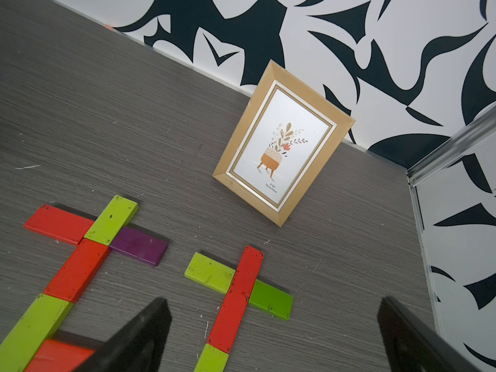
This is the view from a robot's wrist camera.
Align with the lime green building block at x=206, y=271: left or right?

left

In this picture, how far from the camera is the lime green building block at x=206, y=271? I need it in inches.

11.2

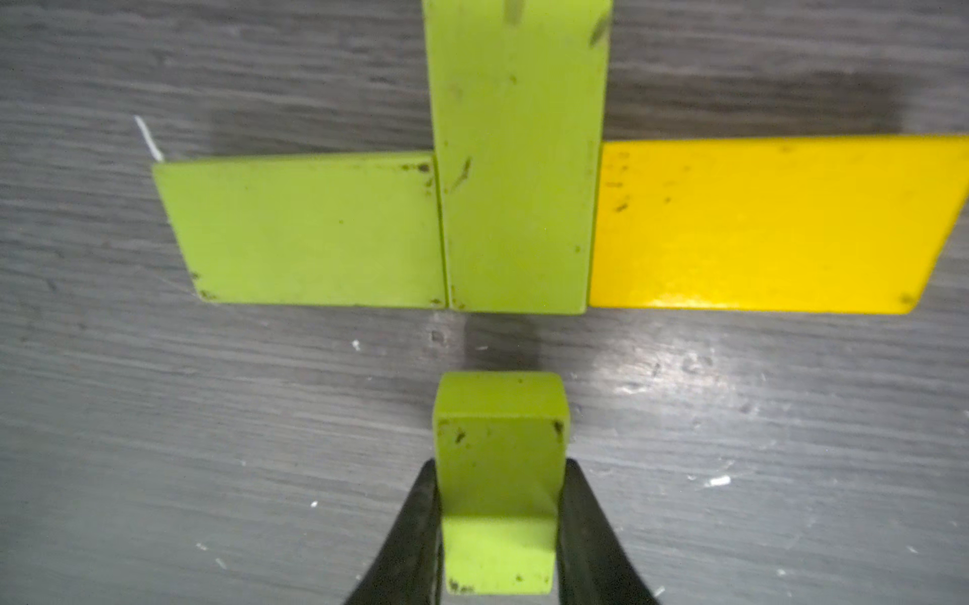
Align with the yellow block at x=742, y=223: left or right?

right

In this picture, how far from the camera is the lime green painted block at x=516, y=55? I need it in inches.

2.2

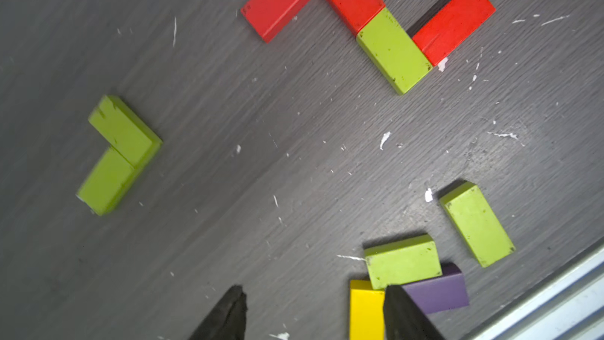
Align with the yellow block at x=367, y=298: left or right?

right

In this picture, how far from the camera is the yellow block at x=367, y=298? I need it in inches.

8.7

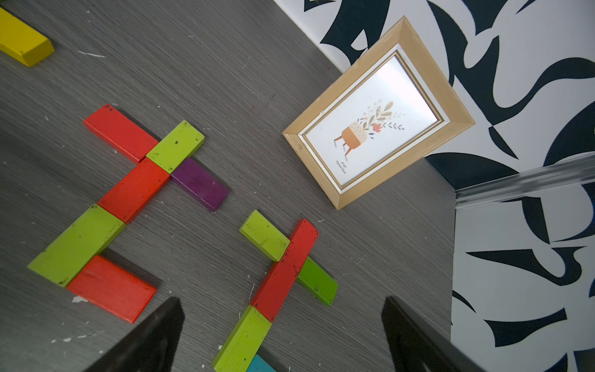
Align with the lime green building block at x=184, y=138: left or right?

left

In this picture, how far from the camera is the lime green building block at x=184, y=138? I need it in inches.

9.4

